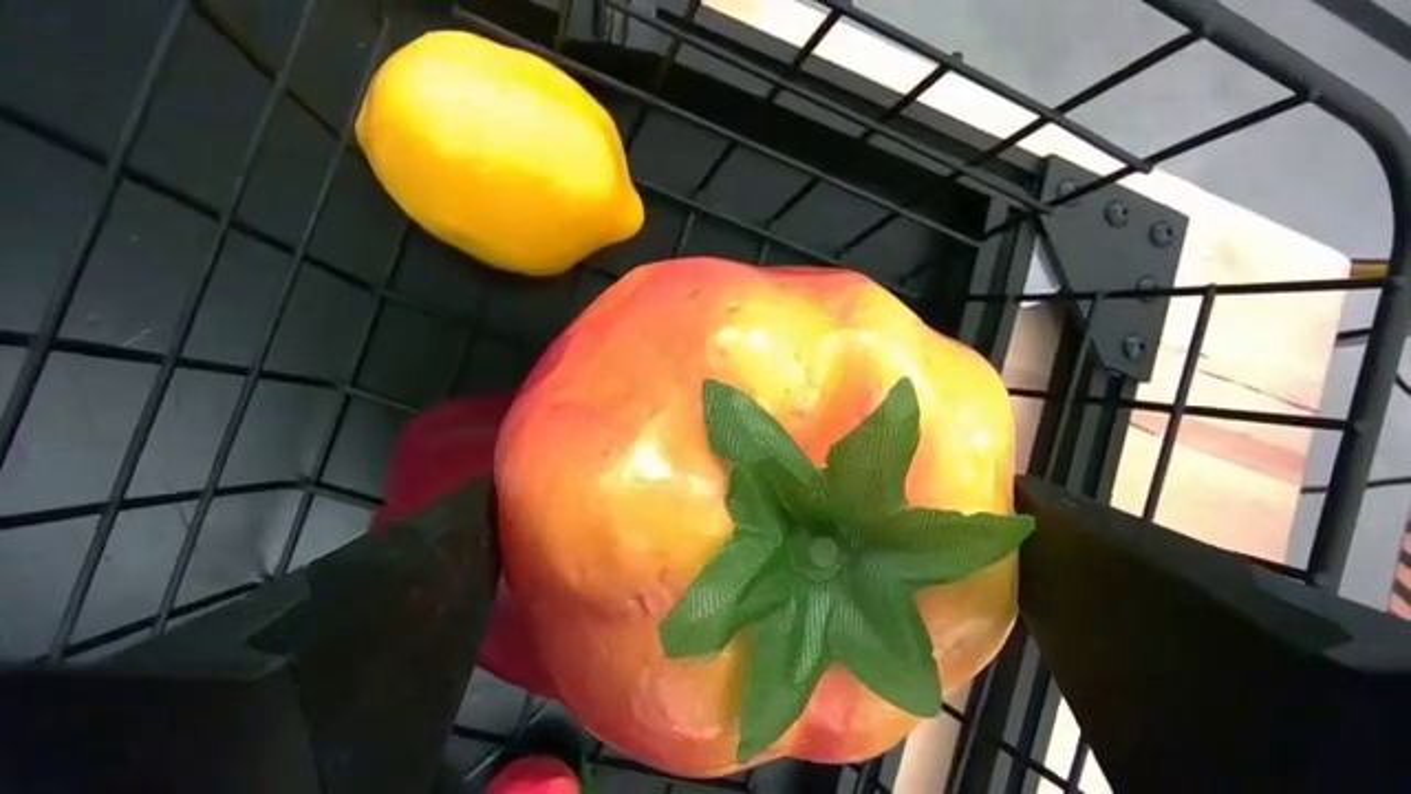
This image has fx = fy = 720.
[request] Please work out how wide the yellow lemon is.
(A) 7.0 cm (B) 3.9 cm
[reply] (A) 7.0 cm
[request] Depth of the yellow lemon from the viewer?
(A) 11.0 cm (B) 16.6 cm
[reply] (B) 16.6 cm
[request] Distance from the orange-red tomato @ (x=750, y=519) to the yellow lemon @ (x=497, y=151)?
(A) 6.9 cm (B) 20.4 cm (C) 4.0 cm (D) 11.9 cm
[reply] (D) 11.9 cm
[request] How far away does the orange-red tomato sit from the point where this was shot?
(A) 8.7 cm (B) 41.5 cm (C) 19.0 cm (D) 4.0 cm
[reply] (A) 8.7 cm
